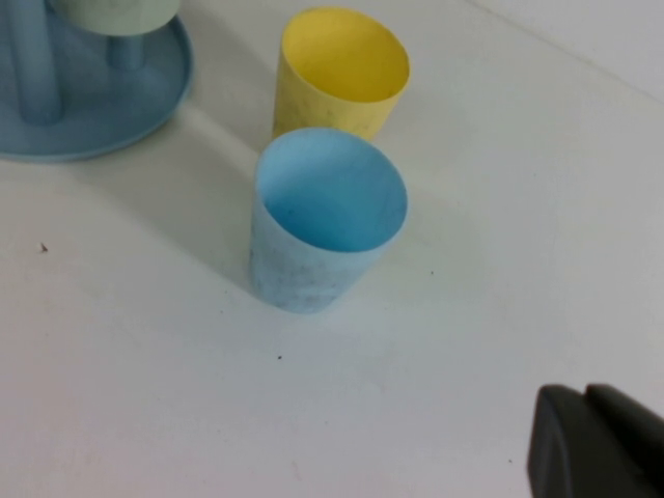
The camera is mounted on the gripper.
Which is further off, the point at (595,99) or the point at (62,97)?
the point at (595,99)
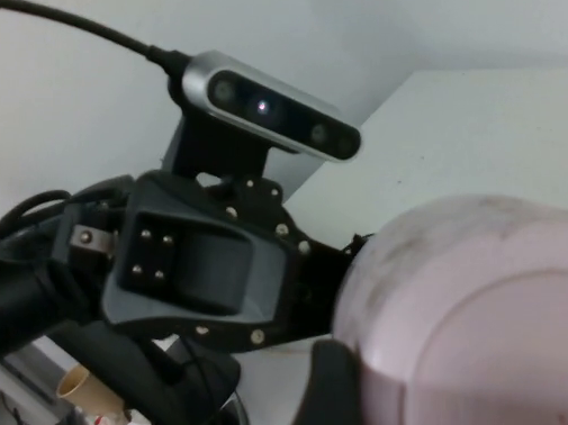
Which is further off, the point at (303,197) or the point at (159,267)?
the point at (303,197)
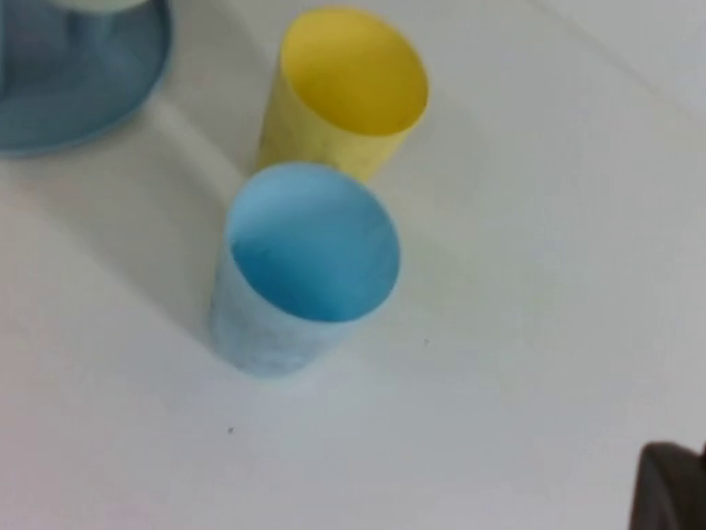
Which is further off, the point at (344,328) or the point at (217,249)?
the point at (217,249)
